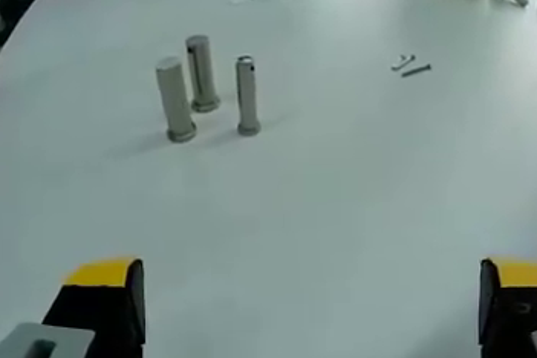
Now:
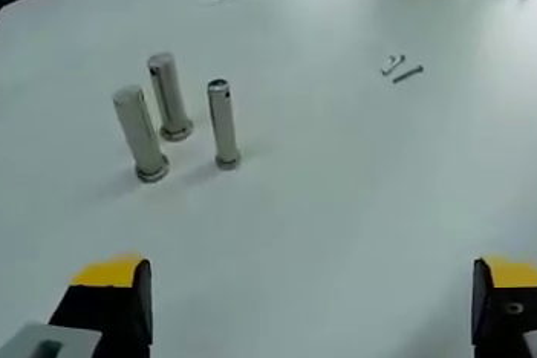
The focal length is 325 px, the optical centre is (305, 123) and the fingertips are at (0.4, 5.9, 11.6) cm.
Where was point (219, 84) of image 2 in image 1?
[246, 59]
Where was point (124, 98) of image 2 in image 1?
[165, 66]
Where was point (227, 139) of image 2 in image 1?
[249, 109]
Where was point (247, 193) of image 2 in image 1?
[263, 156]
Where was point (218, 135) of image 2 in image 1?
[242, 105]
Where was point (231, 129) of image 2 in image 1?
[254, 101]
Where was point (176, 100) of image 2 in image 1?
[208, 76]
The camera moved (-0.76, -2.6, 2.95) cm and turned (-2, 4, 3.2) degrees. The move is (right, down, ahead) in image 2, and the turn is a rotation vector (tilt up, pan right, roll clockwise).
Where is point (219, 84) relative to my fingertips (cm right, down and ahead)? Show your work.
In image 1: (246, 59)
Lens distortion: small
Corrected for the turn = (246, 59) rotated by (2, -4, -3.2) degrees = (218, 50)
Parallax in y = 50 − 84 = -34 px
Pixels from centre = 50 − 123 = -73 px
Depth = (focal length × move down − pixels from centre × move ahead) / parallax = (325 × (-2.6) − (-73) × 2.95) / (-34) = (-845 − (-215.35)) / (-34) = -629.65 / (-34) = 18.5 cm
Right of the camera ≈ -5.1 cm
Down from the camera ≈ -2.2 cm
From the fingertips = (right, down, depth) − fingertips = (-5.1, -2.2, 18.5) − (0.4, 5.9, 11.6) = (-5.5, -8.1, 6.9) cm
Between the fingers? no
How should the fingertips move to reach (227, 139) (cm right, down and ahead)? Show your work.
In image 1: (249, 109)
Lens distortion: small
Corrected for the turn = (249, 109) rotated by (2, -4, -3.2) degrees = (224, 101)
Parallax in y = 101 − 139 = -38 px
Pixels from centre = 101 − 123 = -22 px
Depth = (focal length × move down − pixels from centre × move ahead) / parallax = (325 × (-2.6) − (-22) × 2.95) / (-38) = (-845 − (-64.9)) / (-38) = -780.1 / (-38) = 20.5 cm
Right of the camera ≈ -5.1 cm
Down from the camera ≈ 1.0 cm
From the fingertips = (right, down, depth) − fingertips = (-5.1, 1.0, 20.5) − (0.4, 5.9, 11.6) = (-5.5, -4.9, 8.9) cm
Between the fingers? no
